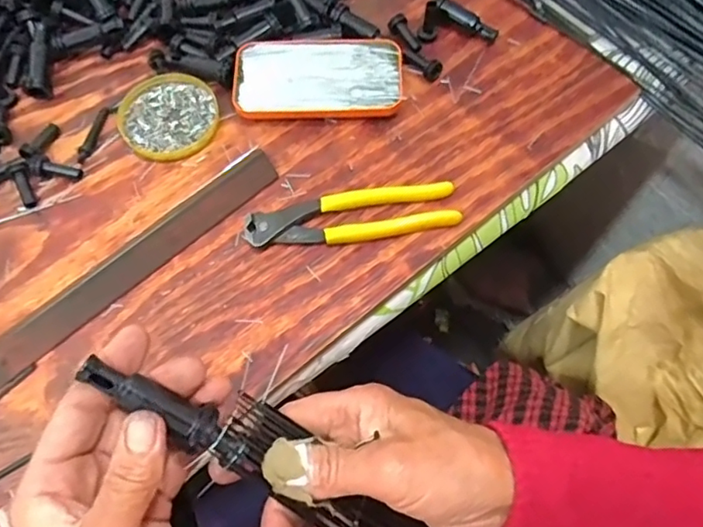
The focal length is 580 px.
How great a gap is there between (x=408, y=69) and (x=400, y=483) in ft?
1.255

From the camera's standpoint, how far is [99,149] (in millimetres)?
491

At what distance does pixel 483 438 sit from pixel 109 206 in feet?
1.155

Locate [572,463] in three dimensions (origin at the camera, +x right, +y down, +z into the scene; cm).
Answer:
(10.5, 9.5, 27.5)

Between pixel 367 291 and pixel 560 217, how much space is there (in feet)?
2.538

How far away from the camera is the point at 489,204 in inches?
18.34

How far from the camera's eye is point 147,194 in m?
0.478

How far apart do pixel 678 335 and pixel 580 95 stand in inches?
13.96

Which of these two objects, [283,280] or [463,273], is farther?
[463,273]

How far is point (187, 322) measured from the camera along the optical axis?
0.430 metres

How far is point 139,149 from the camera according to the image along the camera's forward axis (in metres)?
0.486

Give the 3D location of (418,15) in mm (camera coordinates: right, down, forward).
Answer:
(62, -232, 541)

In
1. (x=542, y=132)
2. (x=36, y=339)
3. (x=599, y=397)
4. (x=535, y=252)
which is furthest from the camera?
(x=535, y=252)

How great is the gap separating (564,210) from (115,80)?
2.718ft

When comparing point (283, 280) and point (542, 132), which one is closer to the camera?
point (283, 280)

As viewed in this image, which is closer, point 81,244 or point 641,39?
point 81,244

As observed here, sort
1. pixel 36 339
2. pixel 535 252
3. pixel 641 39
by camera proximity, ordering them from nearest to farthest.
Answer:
pixel 36 339, pixel 641 39, pixel 535 252

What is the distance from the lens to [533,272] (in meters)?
1.210

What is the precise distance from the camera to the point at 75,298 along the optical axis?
0.428 meters

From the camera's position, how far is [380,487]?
10.29 inches

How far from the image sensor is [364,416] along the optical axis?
289mm

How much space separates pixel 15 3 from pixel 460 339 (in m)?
0.937

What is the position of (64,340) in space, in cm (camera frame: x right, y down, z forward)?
(-21.1, 5.7, 42.6)
